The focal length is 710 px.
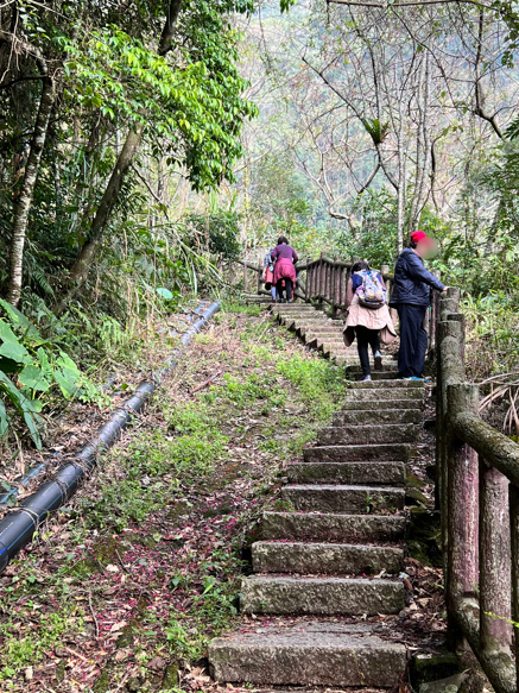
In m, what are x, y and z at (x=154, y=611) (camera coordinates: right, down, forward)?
(-0.57, 1.45, 3.79)

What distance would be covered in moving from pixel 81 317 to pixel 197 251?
307cm

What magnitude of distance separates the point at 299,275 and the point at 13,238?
10356 mm

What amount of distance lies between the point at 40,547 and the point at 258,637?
5.79ft

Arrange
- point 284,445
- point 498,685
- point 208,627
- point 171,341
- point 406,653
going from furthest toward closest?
point 171,341 → point 284,445 → point 208,627 → point 406,653 → point 498,685

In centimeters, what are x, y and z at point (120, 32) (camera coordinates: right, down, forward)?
(-101, -226, 540)

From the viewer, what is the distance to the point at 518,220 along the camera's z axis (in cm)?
801

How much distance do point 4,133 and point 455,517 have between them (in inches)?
201

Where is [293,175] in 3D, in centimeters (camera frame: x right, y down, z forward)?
(124, -602, 2590)

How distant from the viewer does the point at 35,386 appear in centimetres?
523

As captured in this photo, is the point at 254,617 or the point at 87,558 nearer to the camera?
the point at 254,617

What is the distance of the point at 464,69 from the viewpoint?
17.7 m

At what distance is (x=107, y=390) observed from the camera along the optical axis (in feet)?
22.3

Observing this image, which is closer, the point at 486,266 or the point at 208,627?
the point at 208,627

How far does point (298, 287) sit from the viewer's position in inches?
610

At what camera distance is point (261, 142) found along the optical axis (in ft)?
90.9

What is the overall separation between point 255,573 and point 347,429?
6.38 ft

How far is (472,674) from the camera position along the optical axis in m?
2.72

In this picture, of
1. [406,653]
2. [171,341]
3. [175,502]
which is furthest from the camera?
[171,341]

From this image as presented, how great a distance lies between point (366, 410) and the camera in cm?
606

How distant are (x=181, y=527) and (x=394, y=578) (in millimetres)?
1721

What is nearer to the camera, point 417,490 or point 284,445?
point 417,490

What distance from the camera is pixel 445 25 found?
34.1ft
